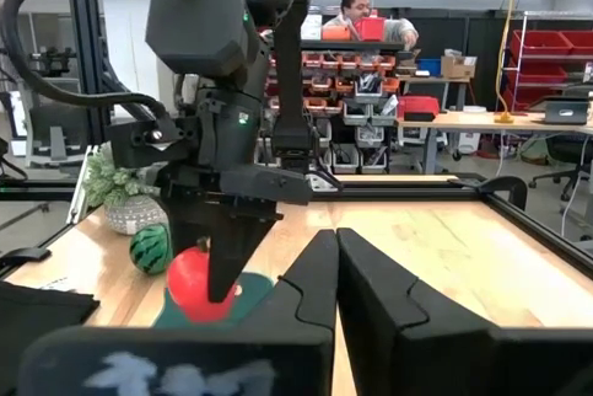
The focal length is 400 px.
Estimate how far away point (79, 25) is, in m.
0.700
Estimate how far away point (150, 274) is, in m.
0.498
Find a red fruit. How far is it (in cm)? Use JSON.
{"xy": [188, 271], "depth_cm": 32.0}
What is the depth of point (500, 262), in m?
0.538
